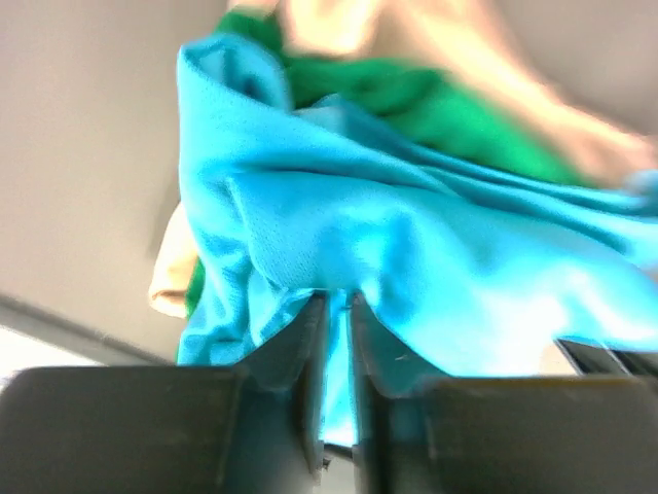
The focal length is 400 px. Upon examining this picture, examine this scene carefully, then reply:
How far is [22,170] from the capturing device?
219 mm

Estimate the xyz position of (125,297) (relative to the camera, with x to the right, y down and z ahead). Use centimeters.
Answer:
(-14.2, 3.4, 27.2)

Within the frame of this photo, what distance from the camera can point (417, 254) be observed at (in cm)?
14.4

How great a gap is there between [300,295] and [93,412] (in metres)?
0.10

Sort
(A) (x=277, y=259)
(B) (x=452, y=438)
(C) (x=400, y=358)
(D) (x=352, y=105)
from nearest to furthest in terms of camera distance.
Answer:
(B) (x=452, y=438) → (C) (x=400, y=358) → (A) (x=277, y=259) → (D) (x=352, y=105)

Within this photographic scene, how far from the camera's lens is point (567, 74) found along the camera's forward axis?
19.7 centimetres

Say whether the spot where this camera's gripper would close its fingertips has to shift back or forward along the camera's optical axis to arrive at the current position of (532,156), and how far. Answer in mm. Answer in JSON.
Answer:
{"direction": "forward", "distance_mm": 24}

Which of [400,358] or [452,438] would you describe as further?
[400,358]

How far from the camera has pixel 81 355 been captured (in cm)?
30.7

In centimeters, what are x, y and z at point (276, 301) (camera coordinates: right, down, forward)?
(-2.0, 1.8, 13.8)

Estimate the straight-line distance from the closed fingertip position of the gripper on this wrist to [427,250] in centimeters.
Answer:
3.7

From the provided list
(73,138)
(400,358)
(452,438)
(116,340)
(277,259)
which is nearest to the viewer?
(452,438)

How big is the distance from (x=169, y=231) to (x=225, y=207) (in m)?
0.10

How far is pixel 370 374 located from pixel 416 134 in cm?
12.0

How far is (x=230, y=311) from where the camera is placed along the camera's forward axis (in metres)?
0.16

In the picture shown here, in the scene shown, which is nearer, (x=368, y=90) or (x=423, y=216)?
(x=423, y=216)

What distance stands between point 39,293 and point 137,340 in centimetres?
7.1

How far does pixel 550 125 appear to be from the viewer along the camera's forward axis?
186 mm

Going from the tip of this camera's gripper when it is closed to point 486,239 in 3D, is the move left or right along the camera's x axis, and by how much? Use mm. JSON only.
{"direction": "right", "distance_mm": 56}

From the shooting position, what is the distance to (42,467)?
3.0 centimetres

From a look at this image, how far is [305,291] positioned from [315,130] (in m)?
0.06

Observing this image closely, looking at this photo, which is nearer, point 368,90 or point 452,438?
point 452,438

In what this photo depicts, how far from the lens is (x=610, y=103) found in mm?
205

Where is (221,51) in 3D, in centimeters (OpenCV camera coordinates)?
(-3.8, -6.7, 13.6)

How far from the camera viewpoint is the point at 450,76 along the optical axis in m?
0.17

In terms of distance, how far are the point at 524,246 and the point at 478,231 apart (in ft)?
0.06

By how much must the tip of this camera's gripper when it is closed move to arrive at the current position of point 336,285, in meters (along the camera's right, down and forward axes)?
(0.000, -0.006, -0.009)
